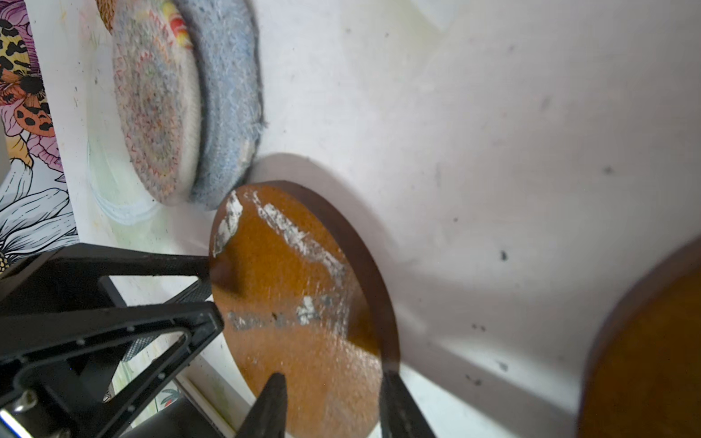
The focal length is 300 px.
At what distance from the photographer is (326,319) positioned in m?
0.11

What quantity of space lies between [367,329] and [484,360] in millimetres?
33

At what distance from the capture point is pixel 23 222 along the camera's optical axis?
45.9 centimetres

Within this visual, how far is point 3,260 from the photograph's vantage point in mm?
448

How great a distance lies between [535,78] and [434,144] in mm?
25

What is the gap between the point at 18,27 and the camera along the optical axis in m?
0.42

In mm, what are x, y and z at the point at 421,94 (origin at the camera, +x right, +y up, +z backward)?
(18, 31, -81)

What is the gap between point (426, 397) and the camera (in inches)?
3.94

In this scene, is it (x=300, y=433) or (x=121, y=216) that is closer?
(x=300, y=433)

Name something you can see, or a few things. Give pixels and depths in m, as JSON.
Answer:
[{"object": "cream woven coaster", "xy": [153, 90], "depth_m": 0.150}]

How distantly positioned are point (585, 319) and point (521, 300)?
12 millimetres

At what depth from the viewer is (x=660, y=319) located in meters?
0.05

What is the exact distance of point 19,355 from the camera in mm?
92

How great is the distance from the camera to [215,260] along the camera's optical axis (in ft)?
0.49

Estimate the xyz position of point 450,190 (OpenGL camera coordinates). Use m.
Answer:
(0.026, 0.007, -0.082)

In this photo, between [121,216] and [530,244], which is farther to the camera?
[121,216]

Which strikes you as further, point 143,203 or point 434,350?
point 143,203

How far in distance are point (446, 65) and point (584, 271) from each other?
5.4cm
